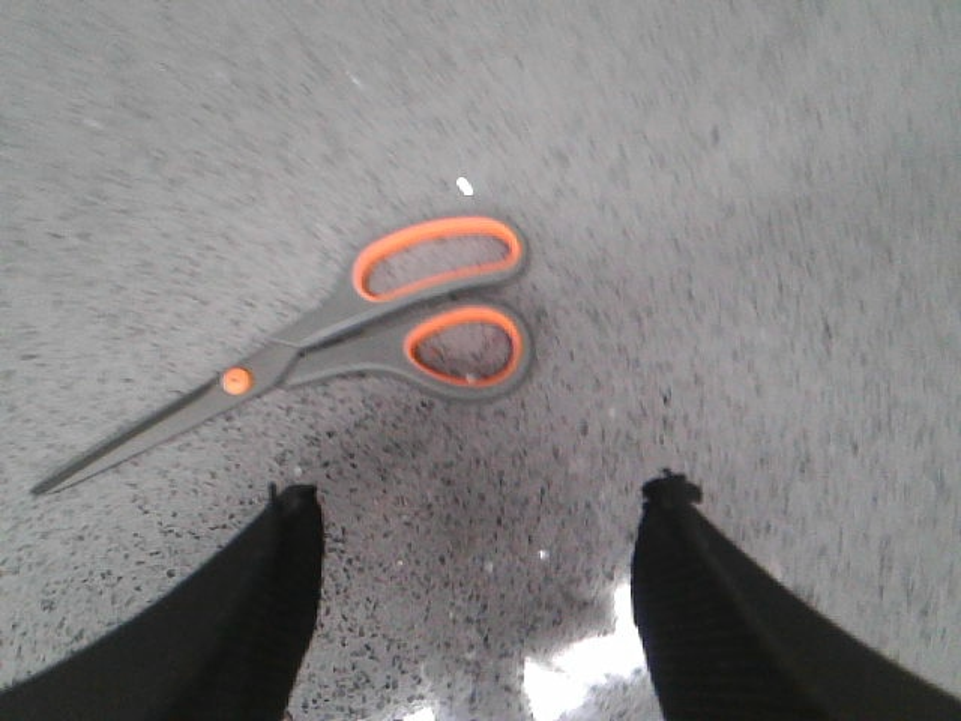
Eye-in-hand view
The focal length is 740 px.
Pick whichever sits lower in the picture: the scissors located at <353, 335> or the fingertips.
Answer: The fingertips are lower in the picture.
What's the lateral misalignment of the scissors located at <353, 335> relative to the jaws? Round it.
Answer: It comes to 5 centimeters to the left.
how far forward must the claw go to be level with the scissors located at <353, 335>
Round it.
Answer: Still 17 centimeters.
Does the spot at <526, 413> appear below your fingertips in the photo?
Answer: No.
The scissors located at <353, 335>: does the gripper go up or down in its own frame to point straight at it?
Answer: Move the gripper down.
